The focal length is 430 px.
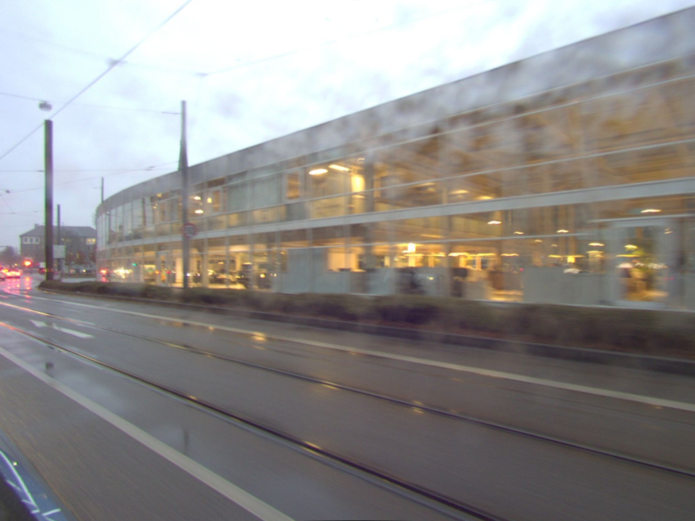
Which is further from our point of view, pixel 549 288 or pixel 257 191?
pixel 257 191

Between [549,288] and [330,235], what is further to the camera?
[330,235]

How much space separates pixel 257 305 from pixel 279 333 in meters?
1.69

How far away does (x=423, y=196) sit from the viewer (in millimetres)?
28016

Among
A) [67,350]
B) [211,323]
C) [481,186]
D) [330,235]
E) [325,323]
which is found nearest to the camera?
[67,350]

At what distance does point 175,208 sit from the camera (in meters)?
27.2

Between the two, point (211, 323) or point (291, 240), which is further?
point (291, 240)

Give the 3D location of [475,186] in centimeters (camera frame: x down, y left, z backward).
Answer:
(-417, -740, -2480)

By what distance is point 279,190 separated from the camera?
19976 millimetres

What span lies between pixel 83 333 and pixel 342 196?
993 cm

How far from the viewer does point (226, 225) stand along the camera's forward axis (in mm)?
22806

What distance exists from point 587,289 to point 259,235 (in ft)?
46.6

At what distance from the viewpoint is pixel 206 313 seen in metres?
14.3

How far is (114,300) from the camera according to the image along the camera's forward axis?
20026mm

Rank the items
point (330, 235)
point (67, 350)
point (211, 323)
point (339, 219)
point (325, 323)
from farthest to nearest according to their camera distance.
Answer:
1. point (330, 235)
2. point (339, 219)
3. point (211, 323)
4. point (325, 323)
5. point (67, 350)

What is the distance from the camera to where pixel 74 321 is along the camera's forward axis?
12.7 meters

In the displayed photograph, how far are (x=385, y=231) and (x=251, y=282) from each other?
36.4 feet

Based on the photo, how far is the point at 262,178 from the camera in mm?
21021

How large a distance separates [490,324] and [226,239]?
56.6 ft

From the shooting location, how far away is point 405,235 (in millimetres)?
20606

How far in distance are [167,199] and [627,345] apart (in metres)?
28.9

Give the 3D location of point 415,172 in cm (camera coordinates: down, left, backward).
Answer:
(-406, -320, -2040)

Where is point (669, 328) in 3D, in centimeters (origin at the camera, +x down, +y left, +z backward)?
(96, -474, -626)
